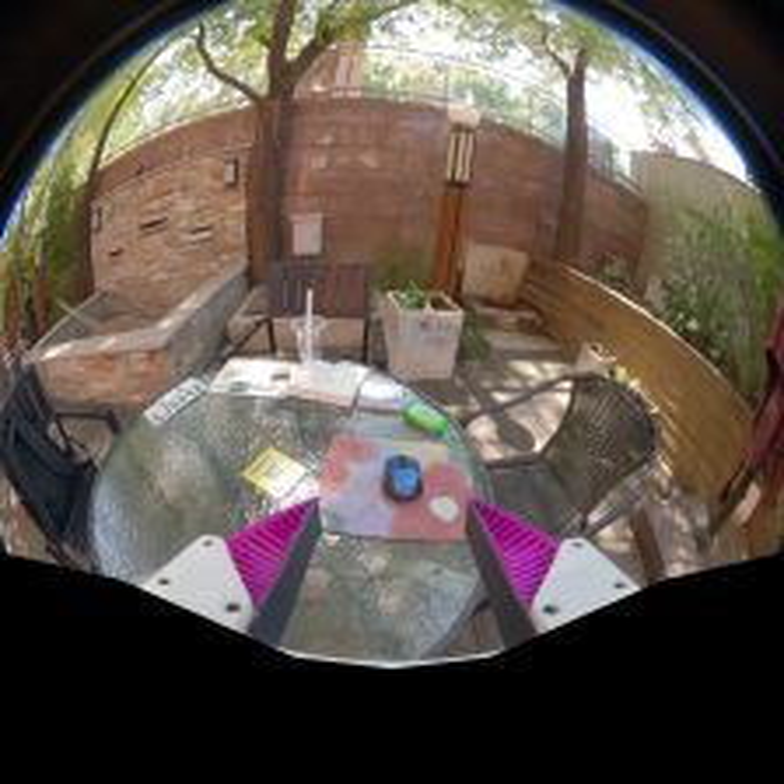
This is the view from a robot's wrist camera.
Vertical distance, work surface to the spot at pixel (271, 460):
0.0 in
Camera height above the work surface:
16.2 in
